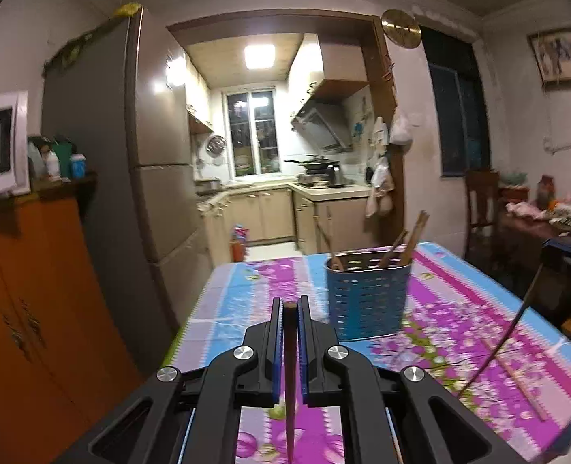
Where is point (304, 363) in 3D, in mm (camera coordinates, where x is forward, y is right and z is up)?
(78, 7, -46)

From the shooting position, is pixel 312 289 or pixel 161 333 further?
pixel 161 333

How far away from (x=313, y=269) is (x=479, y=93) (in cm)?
238.6

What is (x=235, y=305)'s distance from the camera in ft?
1.869

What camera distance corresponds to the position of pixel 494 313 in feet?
1.221

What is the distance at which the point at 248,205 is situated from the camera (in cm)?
318.7

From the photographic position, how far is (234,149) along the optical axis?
350.7 centimetres

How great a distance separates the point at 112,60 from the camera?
24.00 inches

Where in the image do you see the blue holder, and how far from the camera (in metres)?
(366, 298), 0.383 metres

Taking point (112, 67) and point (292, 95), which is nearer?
point (112, 67)

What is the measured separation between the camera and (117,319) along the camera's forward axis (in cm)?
86.0

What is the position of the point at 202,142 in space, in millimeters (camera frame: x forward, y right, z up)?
(3286, -1187, 1295)

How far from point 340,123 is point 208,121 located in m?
1.692

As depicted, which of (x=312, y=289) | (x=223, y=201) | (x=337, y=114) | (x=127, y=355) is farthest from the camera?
(x=223, y=201)

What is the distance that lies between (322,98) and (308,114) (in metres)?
0.375

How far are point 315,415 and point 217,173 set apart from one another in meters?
3.502

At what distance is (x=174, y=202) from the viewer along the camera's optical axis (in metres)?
1.008

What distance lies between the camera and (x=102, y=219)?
764 mm
